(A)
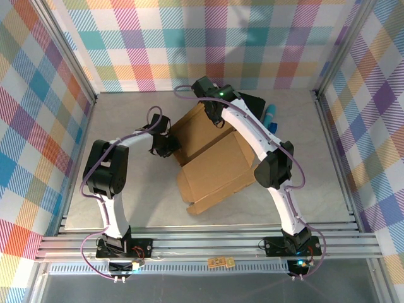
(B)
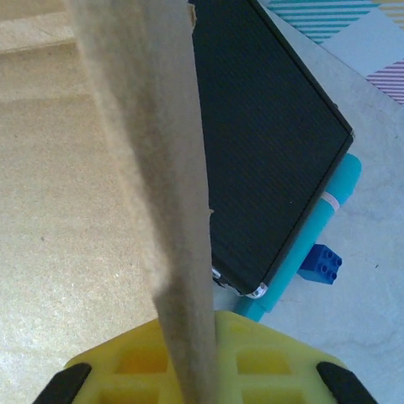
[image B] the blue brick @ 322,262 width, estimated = 38 mm
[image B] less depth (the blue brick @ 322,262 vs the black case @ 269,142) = The black case
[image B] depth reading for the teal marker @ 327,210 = 352 mm
